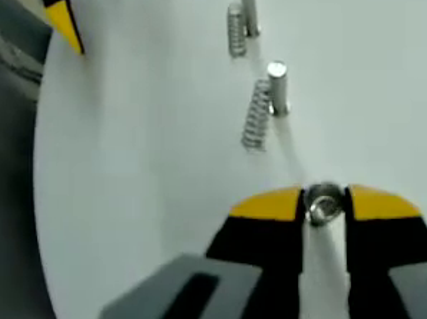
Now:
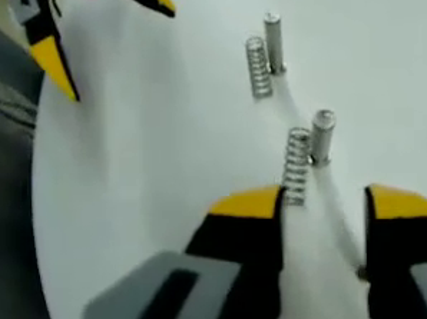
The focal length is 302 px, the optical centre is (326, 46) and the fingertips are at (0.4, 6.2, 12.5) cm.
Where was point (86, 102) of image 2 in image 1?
[90, 55]
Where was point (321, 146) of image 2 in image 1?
[278, 95]
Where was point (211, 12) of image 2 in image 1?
out of view
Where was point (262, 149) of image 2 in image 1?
[238, 106]
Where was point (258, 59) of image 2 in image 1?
[237, 23]
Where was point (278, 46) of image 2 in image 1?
[253, 12]
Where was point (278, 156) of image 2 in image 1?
[246, 107]
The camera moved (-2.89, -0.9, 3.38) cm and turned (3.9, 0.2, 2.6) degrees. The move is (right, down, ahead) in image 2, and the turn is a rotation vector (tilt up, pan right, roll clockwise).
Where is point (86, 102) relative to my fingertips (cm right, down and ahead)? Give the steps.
In image 1: (90, 55)
Lens distortion: too large to triangulate
Depth by eye ~ 20.0 cm
Right of the camera ~ -21.0 cm
Down from the camera ~ 4.9 cm
From the fingertips = (right, down, depth) - fingertips = (-21.0, 4.9, 20.0) - (0.4, 6.2, 12.5) = (-21.4, -1.3, 7.5) cm
Between the fingers? no
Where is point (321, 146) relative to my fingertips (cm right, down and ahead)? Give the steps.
In image 1: (278, 95)
Lens distortion: small
With the camera's turn undone = (278, 95) rotated by (-3.9, -0.2, -2.6) degrees = (279, 119)
Disparity in x = 279 - 321 = -42 px
Pixels from centre = 279 - 326 = -47 px
Depth = (focal length * move right - pixels from centre * move ahead) / disparity = (302 * (-2.89) - (-47) * 3.38) / (-42) = (-872.78 - (-158.86)) / (-42) = -713.92 / (-42) = 17.0 cm
Right of the camera ~ -0.3 cm
Down from the camera ~ 5.9 cm
From the fingertips = (right, down, depth) - fingertips = (-0.3, 5.9, 17.0) - (0.4, 6.2, 12.5) = (-0.7, -0.3, 4.5) cm
Between the fingers? no
